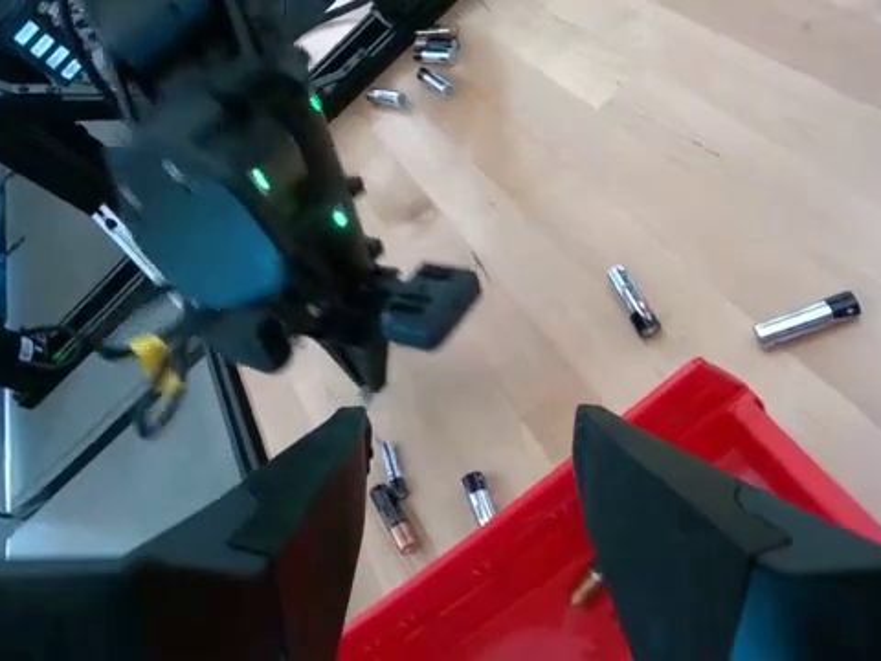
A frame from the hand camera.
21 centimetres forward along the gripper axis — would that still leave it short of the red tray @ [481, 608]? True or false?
false
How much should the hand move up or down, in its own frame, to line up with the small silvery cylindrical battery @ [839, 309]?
Shift 4.4 centimetres down.
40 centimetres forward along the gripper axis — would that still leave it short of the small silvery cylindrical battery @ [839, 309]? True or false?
false
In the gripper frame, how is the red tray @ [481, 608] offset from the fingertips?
Move 2.1 centimetres to the right, 20.1 centimetres down and 15.3 centimetres forward.
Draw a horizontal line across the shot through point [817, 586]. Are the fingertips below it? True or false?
False.
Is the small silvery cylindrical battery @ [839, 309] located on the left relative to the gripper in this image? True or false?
false
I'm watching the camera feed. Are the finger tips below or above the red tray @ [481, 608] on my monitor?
In the picture, the finger tips are above the red tray @ [481, 608].
